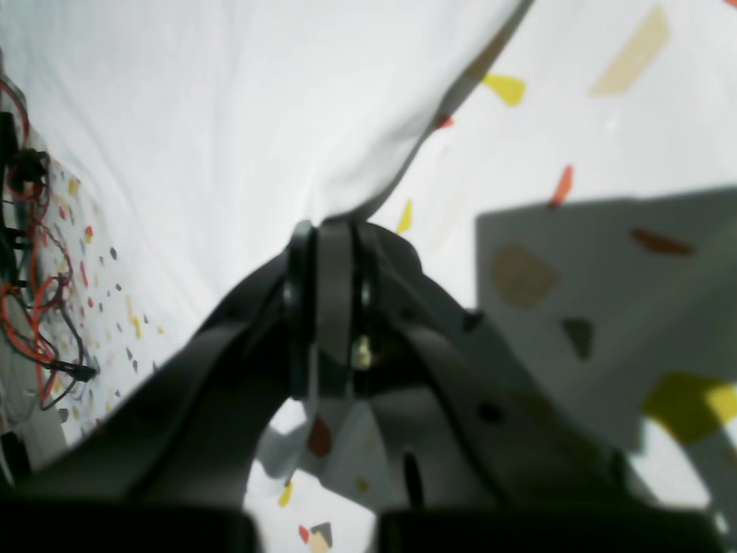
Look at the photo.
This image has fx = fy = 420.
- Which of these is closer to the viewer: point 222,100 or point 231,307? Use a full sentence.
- Of point 222,100 and point 231,307, the shallower in depth is point 231,307.
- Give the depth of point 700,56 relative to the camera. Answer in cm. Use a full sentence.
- By my estimate, point 700,56 is 6.9 cm from the camera.
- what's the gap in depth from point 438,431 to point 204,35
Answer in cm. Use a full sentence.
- From the viewpoint, point 204,35 is farther than point 438,431 by approximately 8.3 cm.
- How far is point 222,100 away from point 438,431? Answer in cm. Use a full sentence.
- The vector from point 222,100 to point 438,431 has a length of 13.7 cm.
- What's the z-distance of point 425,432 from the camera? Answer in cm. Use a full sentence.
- The range from the camera to point 425,432 is 7.3 cm.
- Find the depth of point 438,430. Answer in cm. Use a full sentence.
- Point 438,430 has a depth from the camera of 6.7 cm.
